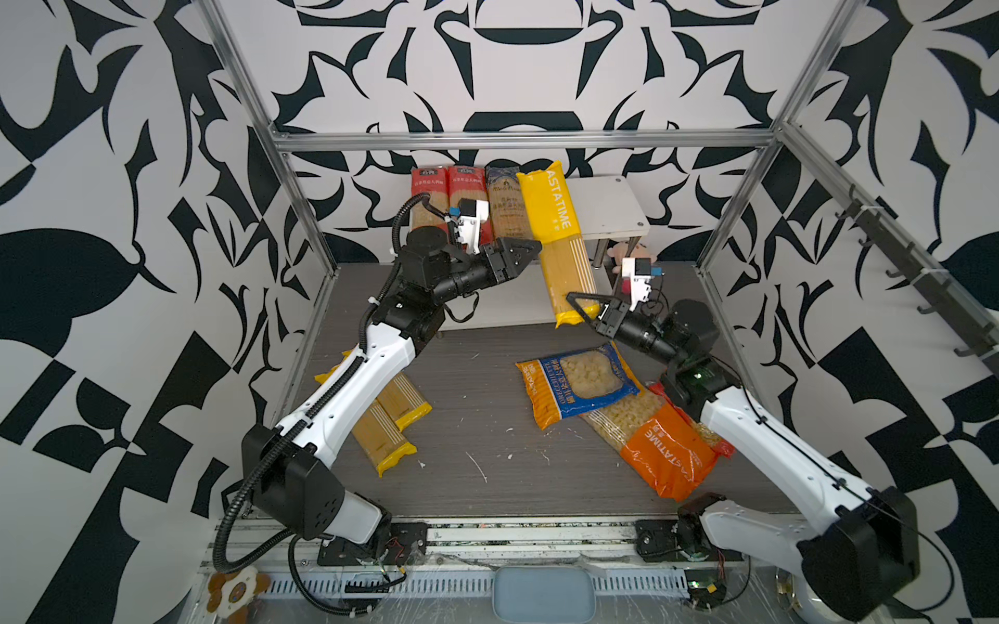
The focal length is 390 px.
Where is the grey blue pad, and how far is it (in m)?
(521, 592), 0.680 m
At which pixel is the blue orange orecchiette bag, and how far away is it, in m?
(559, 387), 0.915 m
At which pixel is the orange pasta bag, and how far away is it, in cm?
(662, 445), 84.8 cm
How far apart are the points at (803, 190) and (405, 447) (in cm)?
105.2
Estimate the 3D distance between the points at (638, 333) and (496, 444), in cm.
43.9
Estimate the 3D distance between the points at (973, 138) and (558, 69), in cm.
68.0
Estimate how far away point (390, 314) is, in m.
0.547
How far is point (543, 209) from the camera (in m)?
0.723
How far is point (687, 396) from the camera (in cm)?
57.1
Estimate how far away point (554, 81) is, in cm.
87.0
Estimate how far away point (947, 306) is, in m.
0.560
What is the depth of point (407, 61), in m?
0.839
